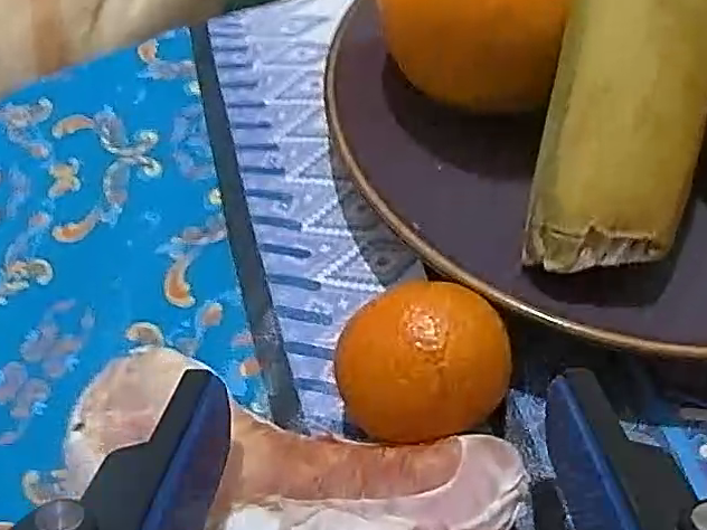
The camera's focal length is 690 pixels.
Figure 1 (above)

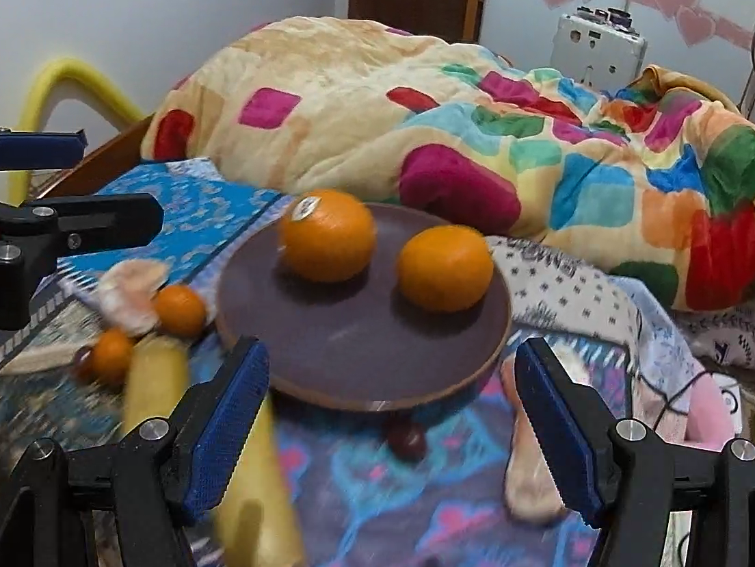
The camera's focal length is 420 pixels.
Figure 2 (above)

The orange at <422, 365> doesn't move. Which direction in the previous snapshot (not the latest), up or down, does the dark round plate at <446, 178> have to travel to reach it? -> down
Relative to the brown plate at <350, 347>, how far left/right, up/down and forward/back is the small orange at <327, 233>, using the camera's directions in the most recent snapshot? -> left 1.7cm, up 7.0cm, forward 2.0cm
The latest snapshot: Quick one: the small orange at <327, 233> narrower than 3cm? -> no
